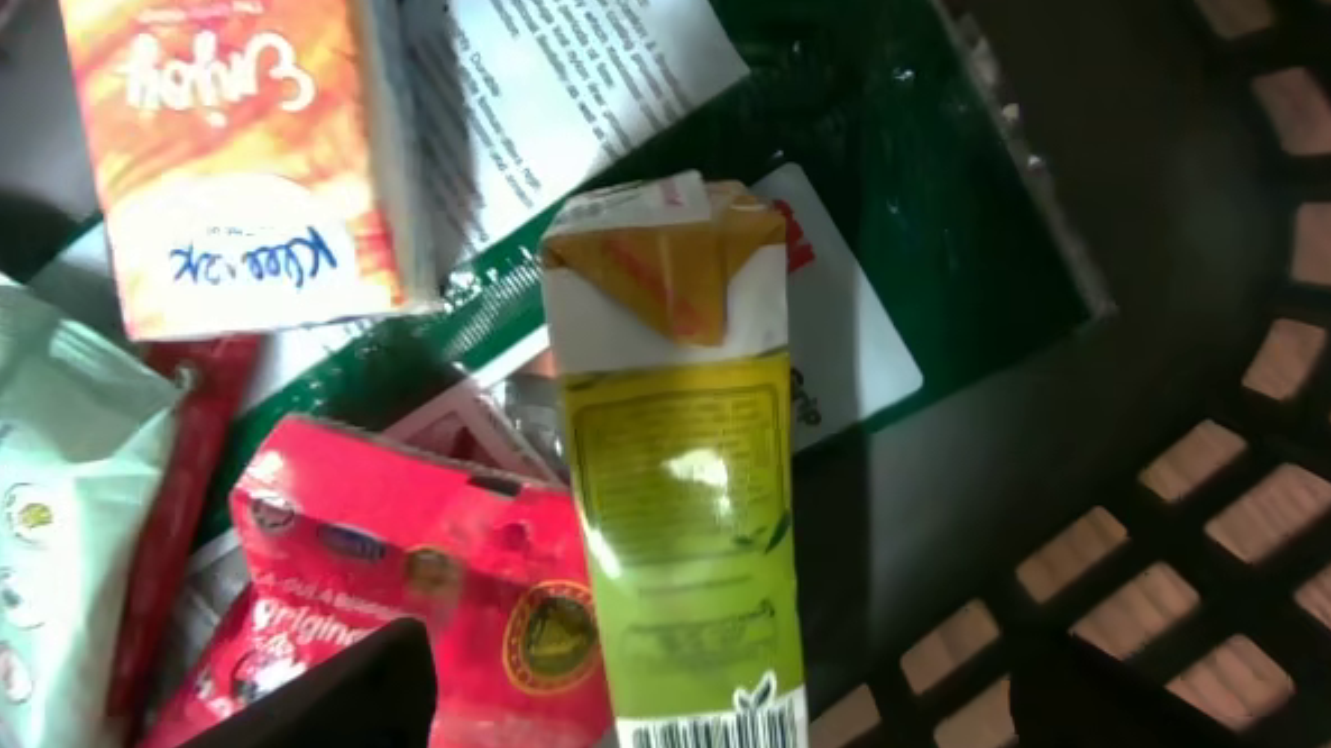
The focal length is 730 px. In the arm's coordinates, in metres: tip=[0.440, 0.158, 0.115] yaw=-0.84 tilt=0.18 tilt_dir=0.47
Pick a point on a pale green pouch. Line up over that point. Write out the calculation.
Pale green pouch: pixel (52, 515)
Where the gripper would land: (705, 556)
Offset right in the picture ≈ -0.120 m
Offset up in the picture ≈ 0.001 m
Picture right, in the arm's axes = (cos(yaw), sin(yaw)) = (cos(-0.84), sin(-0.84)) = (0.667, -0.745)
Picture up, in the arm's axes = (-sin(yaw), cos(yaw)) = (0.745, 0.667)
Move = offset right × picture right + offset up × picture up = -0.120 × (0.667, -0.745) + 0.001 × (0.745, 0.667) = (-0.079, 0.090) m
Goal = tip + move = (0.440, 0.158) + (-0.079, 0.090) = (0.361, 0.248) m
Distance to move = √((-0.079)² + 0.090²) = 0.120 m
Lined up before moving (within 0.02 m)? 0.120 ≥ 0.02, so no
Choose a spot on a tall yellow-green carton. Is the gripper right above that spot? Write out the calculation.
Tall yellow-green carton: pixel (681, 515)
Where the gripper would land: (705, 556)
Offset right in the picture ≈ -0.004 m
Offset up in the picture ≈ 0.008 m
Picture right, in the arm's axes = (cos(yaw), sin(yaw)) = (cos(-0.84), sin(-0.84)) = (0.667, -0.745)
Picture up, in the arm's axes = (-sin(yaw), cos(yaw)) = (0.745, 0.667)
Move = offset right × picture right + offset up × picture up = -0.004 × (0.667, -0.745) + 0.008 × (0.745, 0.667) = (0.003, 0.008) m
Goal = tip + move = (0.440, 0.158) + (0.003, 0.008) = (0.443, 0.166) m
Distance to move = √(0.003² + 0.008²) = 0.009 m
Lined up (within 0.02 m)? 0.009 < 0.02, so yes
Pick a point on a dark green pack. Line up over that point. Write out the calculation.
Dark green pack: pixel (894, 203)
Where the gripper would land: (705, 556)
Offset right in the picture ≈ 0.042 m
Offset up in the picture ≈ 0.056 m
Picture right, in the arm's axes = (cos(yaw), sin(yaw)) = (cos(-0.84), sin(-0.84)) = (0.667, -0.745)
Picture up, in the arm's axes = (-sin(yaw), cos(yaw)) = (0.745, 0.667)
Move = offset right × picture right + offset up × picture up = 0.042 × (0.667, -0.745) + 0.056 × (0.745, 0.667) = (0.070, 0.006) m
Goal = tip + move = (0.440, 0.158) + (0.070, 0.006) = (0.510, 0.164) m
Distance to move = √(0.070² + 0.006²) = 0.070 m
Lined up before moving (within 0.02 m)? 0.070 ≥ 0.02, so no
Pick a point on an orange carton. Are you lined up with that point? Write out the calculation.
Orange carton: pixel (223, 156)
Where the gripper would land: (705, 556)
Offset right in the picture ≈ -0.081 m
Offset up in the picture ≈ 0.065 m
Picture right, in the arm's axes = (cos(yaw), sin(yaw)) = (cos(-0.84), sin(-0.84)) = (0.667, -0.745)
Picture up, in the arm's axes = (-sin(yaw), cos(yaw)) = (0.745, 0.667)
Move = offset right × picture right + offset up × picture up = -0.081 × (0.667, -0.745) + 0.065 × (0.745, 0.667) = (-0.006, 0.104) m
Goal = tip + move = (0.440, 0.158) + (-0.006, 0.104) = (0.434, 0.262) m
Distance to move = √((-0.006)² + 0.104²) = 0.104 m
Lined up (within 0.02 m)? 0.104 ≥ 0.02, so no
